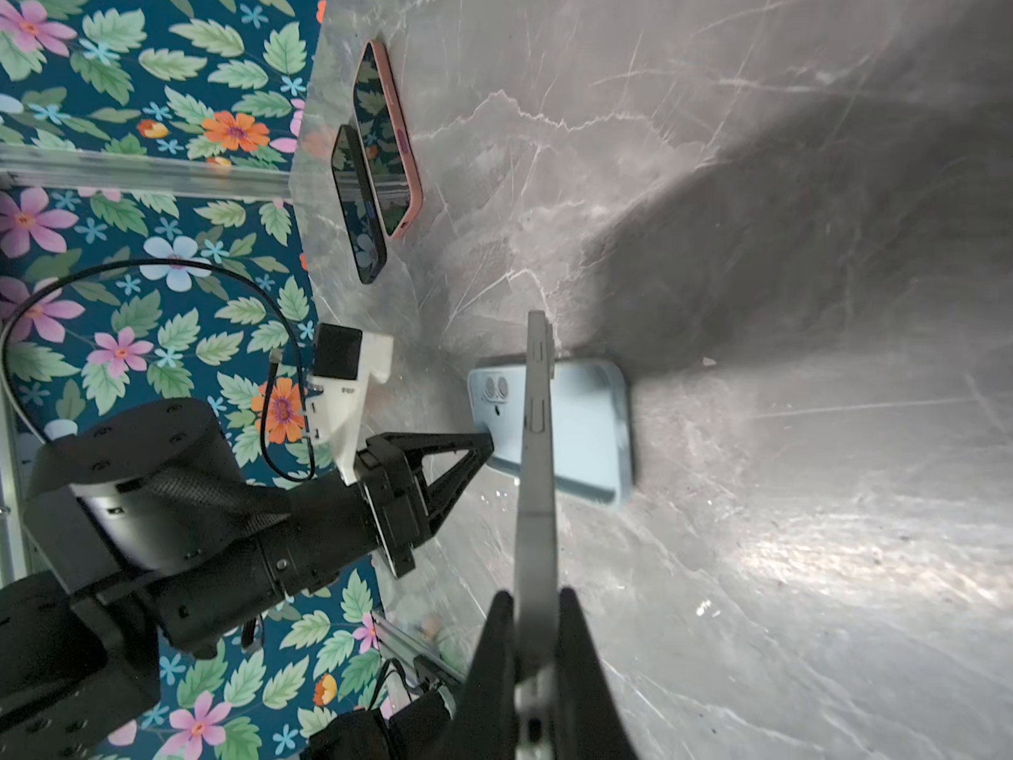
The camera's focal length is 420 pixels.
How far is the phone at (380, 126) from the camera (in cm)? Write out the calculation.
Actual span ≈ 16.4 cm
Opposite edges: (362, 55), (407, 226)
Apparent span = √((407 - 362)² + (226 - 55)²) = 177 px
Depth = focal length × actual span / apparent span = 420 × 16.4 / 177 = 38.9 cm
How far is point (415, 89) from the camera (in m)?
0.351
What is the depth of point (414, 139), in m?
0.364
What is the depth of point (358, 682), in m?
0.734
